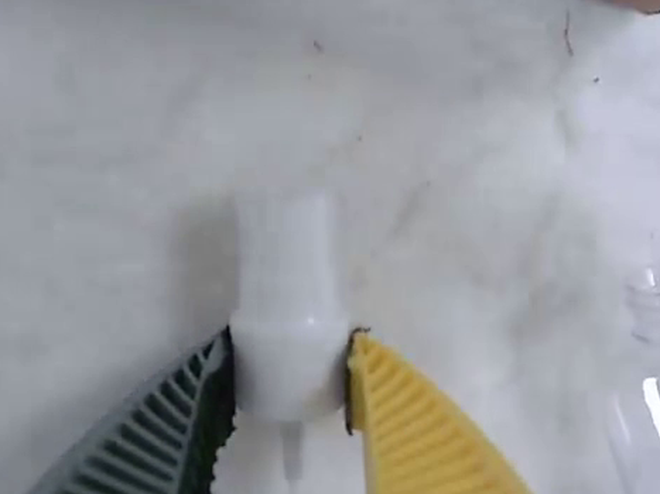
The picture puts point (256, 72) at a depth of 15.6 cm.
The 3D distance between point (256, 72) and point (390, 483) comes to 10.4 cm.
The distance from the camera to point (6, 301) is 13.4 cm.
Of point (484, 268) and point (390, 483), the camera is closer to point (390, 483).
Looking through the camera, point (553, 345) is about 18.2 cm away.
